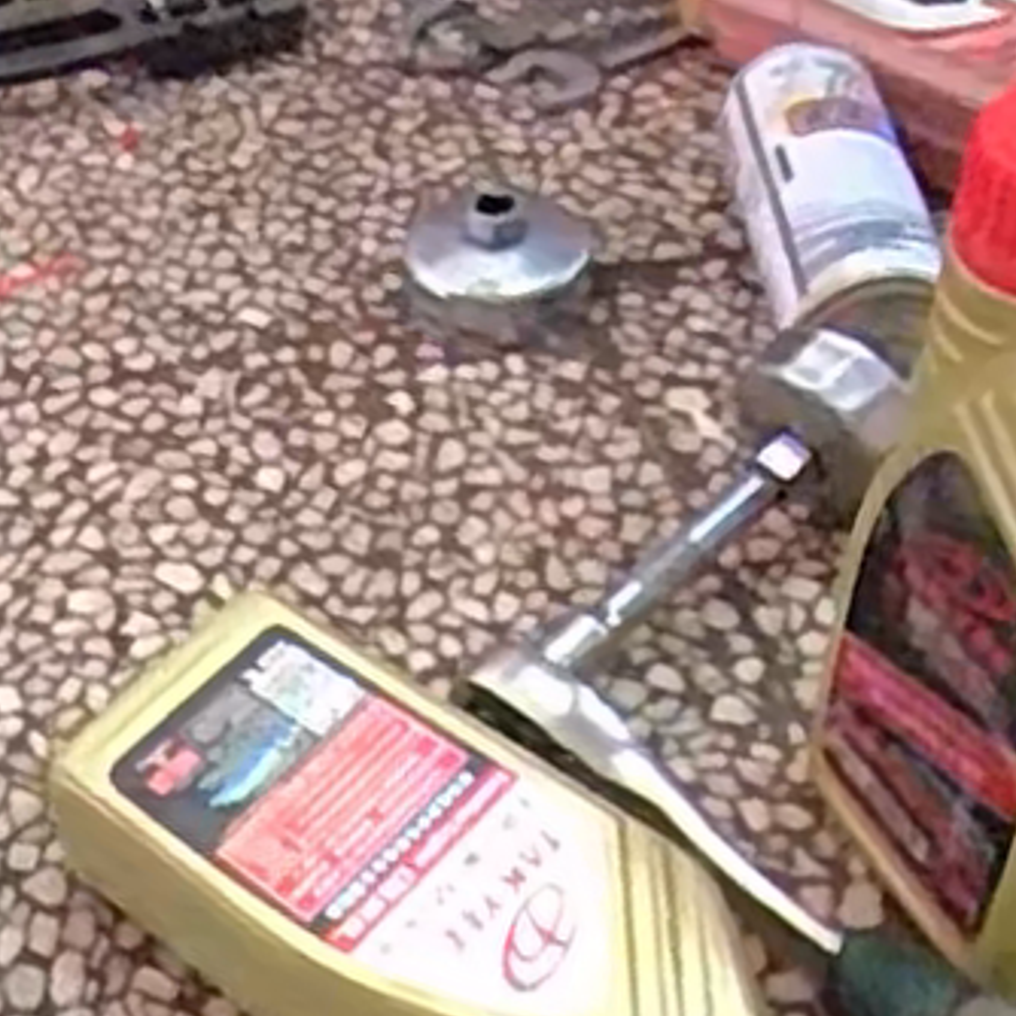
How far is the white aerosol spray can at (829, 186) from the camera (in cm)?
72.3
